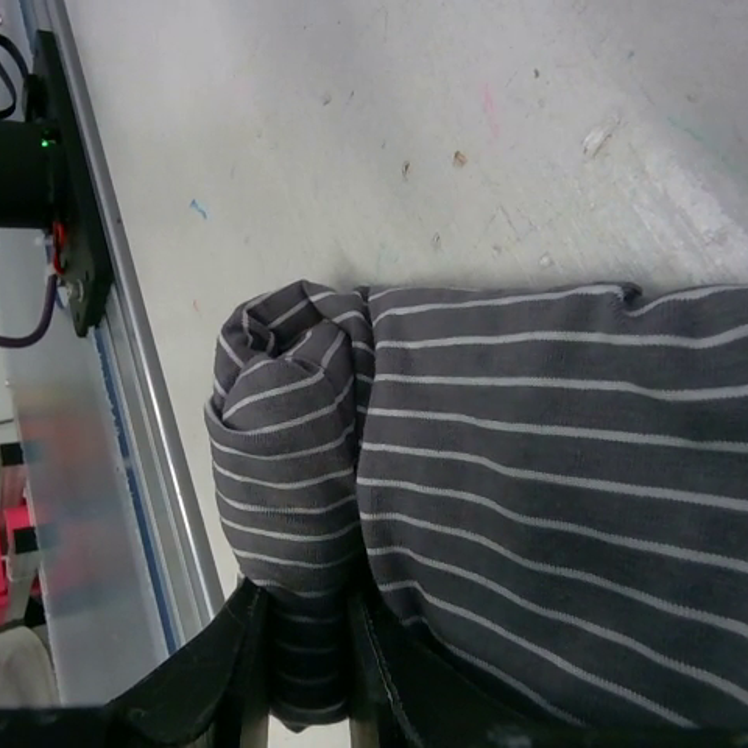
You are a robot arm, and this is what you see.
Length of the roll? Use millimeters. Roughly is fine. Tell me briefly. That's around 83 mm.
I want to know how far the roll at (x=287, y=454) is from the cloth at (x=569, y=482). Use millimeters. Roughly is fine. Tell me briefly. The distance is about 48 mm.
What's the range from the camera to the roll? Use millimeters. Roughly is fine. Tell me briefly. Around 112 mm.
